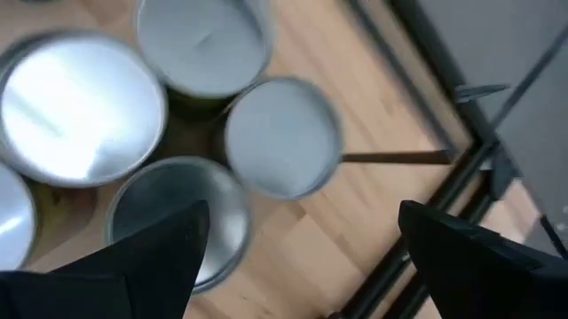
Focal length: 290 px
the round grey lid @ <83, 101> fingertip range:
11.2 centimeters
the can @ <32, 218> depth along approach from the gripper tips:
1.3 centimeters
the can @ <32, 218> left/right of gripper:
Left
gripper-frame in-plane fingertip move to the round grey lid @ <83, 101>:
Left by 10.0 centimeters and up by 3.6 centimeters
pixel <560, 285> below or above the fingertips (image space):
Below
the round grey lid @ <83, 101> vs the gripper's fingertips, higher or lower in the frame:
Higher
